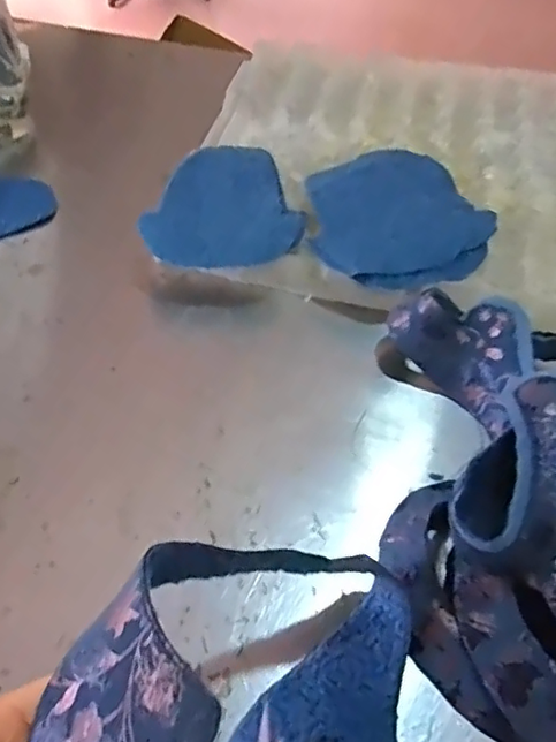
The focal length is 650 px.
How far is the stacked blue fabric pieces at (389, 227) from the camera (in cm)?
55.0
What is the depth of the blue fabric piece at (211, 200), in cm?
55.0
